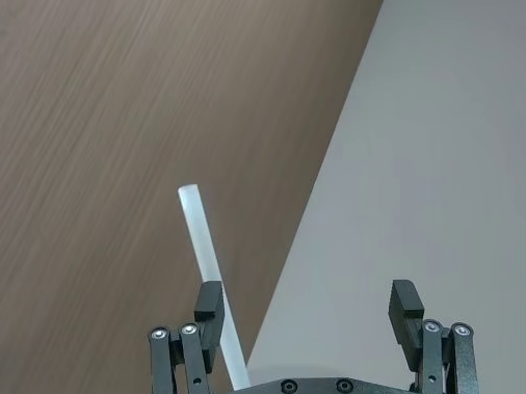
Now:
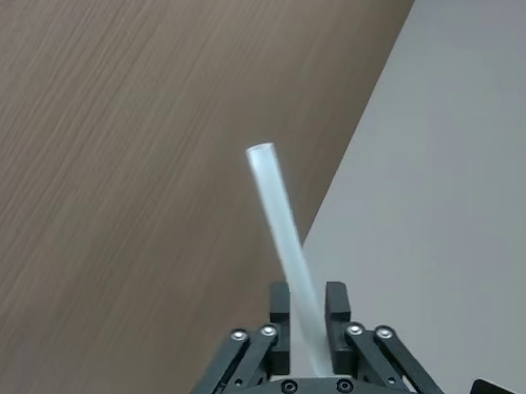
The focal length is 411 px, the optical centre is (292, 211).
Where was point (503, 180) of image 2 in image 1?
[465, 192]
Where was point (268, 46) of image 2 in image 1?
[221, 90]
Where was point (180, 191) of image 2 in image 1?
[145, 229]
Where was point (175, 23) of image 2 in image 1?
[124, 82]
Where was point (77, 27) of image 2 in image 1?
[31, 97]
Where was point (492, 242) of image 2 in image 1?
[459, 252]
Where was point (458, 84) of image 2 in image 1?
[417, 105]
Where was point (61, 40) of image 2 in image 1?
[17, 109]
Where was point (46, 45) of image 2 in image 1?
[3, 115]
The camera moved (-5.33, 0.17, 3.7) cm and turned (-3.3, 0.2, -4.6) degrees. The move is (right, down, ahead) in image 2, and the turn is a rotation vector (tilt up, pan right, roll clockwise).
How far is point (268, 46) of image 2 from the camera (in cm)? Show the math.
Match in image 1: (221, 90)
Lens distortion: small
Corrected for the turn = (221, 90) rotated by (3.3, -0.2, 4.6) degrees = (229, 58)
Shift in x = 229 − 268 = -39 px
Pixels from centre = 229 − 292 = -63 px
Depth = (focal length × move right − pixels from centre × move ahead) / shift = (411 × (-5.33) − (-63) × 3.7) / (-39) = (-2190.63 − (-233.1)) / (-39) = -1957.53 / (-39) = 50.2 cm
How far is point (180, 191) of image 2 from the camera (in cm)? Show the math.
Match in image 1: (145, 229)
Lens distortion: small
Corrected for the turn = (145, 229) rotated by (3.3, -0.2, 4.6) degrees = (143, 193)
Shift in x = 143 − 180 = -37 px
Pixels from centre = 143 − 292 = -149 px
Depth = (focal length × move right − pixels from centre × move ahead) / shift = (411 × (-5.33) − (-149) × 3.7) / (-37) = (-2190.63 − (-551.3)) / (-37) = -1639.33 / (-37) = 44.3 cm
